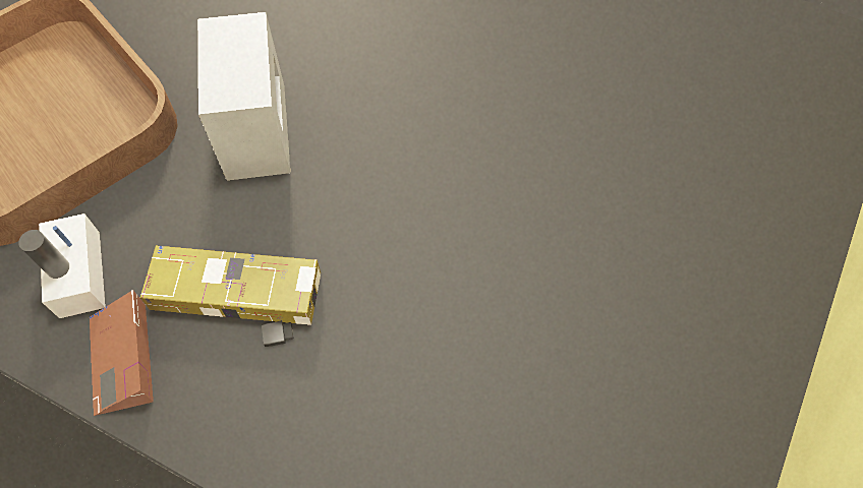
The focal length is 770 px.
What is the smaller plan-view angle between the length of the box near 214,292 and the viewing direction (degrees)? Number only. 85
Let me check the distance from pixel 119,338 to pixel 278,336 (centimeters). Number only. 15.9
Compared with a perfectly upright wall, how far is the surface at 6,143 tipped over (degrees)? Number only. 90
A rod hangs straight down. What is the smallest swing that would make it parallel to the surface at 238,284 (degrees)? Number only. 90
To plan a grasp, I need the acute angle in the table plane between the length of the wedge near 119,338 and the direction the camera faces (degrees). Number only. 15
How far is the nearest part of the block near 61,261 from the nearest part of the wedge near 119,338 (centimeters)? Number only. 0.7
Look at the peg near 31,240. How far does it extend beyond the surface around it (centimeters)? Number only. 6.1
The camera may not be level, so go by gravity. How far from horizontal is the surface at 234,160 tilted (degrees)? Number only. 90
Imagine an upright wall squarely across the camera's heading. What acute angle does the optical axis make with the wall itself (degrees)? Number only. 28
